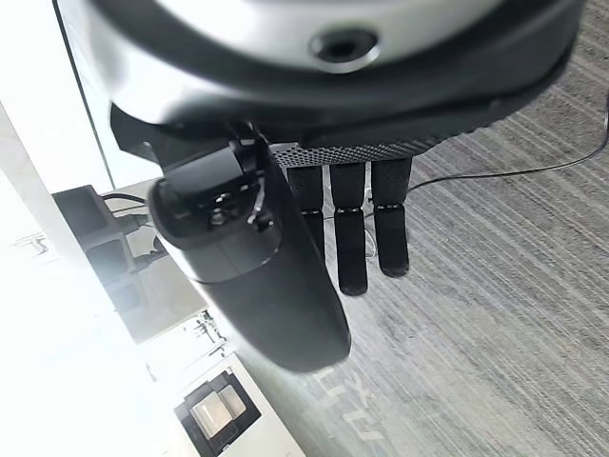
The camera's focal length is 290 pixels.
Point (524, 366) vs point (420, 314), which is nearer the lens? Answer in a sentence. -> Weighing point (524, 366) against point (420, 314) for camera distance, the nearer is point (524, 366).
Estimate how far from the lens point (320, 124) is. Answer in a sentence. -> By my estimate, point (320, 124) is 6.3 centimetres from the camera.
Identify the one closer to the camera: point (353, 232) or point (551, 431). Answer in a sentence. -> Between point (353, 232) and point (551, 431), the one more in the foreground is point (353, 232).
